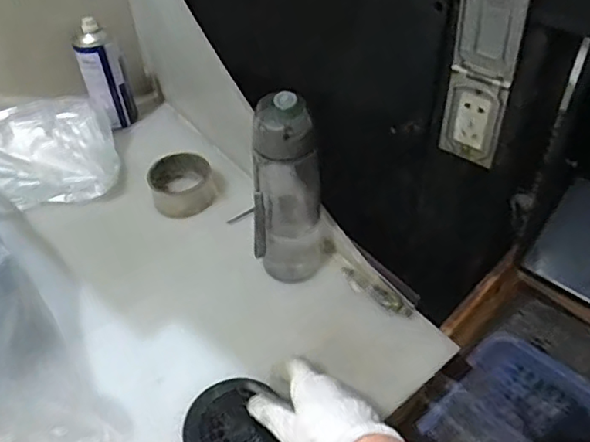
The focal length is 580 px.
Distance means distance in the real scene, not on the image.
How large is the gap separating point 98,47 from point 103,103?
84 mm

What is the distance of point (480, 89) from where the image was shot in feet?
2.07

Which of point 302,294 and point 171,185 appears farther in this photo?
point 171,185

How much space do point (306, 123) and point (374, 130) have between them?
0.811 ft

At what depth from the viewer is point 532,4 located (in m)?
0.54

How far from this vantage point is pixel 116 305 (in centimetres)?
70.8

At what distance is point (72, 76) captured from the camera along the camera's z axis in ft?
2.95

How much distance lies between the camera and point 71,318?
68.4 centimetres

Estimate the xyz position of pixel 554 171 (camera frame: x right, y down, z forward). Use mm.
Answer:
(334, -63, 742)

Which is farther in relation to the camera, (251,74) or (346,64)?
(251,74)

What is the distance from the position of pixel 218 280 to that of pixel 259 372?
13.9 centimetres

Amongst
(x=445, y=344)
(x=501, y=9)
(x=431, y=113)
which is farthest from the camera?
(x=431, y=113)

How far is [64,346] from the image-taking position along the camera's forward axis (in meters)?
0.64

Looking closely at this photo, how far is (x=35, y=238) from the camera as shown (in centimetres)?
78.1

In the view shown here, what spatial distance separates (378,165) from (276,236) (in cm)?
23.4

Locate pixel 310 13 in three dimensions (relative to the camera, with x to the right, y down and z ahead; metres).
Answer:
(0.020, -0.275, 0.750)

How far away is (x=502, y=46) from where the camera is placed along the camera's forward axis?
590mm

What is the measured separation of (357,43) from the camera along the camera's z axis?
73.0 centimetres

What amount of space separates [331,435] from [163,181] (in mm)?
466

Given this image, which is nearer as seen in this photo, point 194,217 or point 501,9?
point 501,9

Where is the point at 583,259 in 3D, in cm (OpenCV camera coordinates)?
(37.8, 5.0, 76.4)

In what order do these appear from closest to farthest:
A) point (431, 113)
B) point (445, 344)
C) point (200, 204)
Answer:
point (445, 344) → point (431, 113) → point (200, 204)

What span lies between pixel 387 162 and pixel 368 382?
0.32 meters
